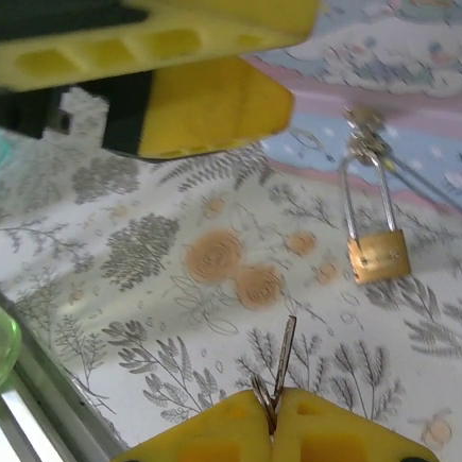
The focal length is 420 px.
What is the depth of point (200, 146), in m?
0.163
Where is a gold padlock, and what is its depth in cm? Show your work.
Pixel: (379, 255)
Edges: (350, 110), (383, 279)
Size in the image = √((383 − 350)² + (279 − 110)²) = 172 px
Physical size ≈ 8.9 cm
Distance from the camera = focal length × physical size ÷ size in the image = 420 × 8.9 ÷ 172 = 21.7 cm
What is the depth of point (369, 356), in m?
0.211
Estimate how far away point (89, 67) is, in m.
0.074
